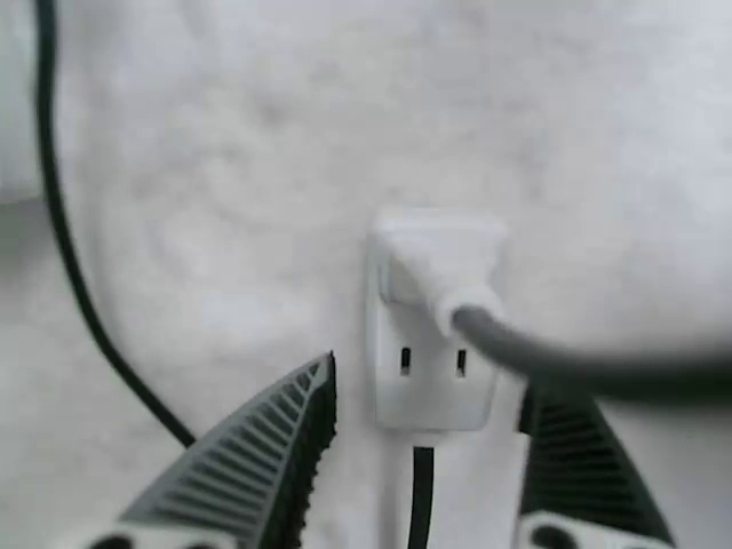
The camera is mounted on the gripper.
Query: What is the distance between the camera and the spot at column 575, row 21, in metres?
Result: 0.111 m.
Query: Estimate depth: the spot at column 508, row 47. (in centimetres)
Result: 11.3 cm.
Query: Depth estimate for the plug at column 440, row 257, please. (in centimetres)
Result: 9.0 cm.
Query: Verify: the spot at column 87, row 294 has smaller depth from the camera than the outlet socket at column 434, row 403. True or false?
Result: False.
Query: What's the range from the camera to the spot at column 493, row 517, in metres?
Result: 0.147 m.
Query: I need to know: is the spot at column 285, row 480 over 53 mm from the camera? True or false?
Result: True.
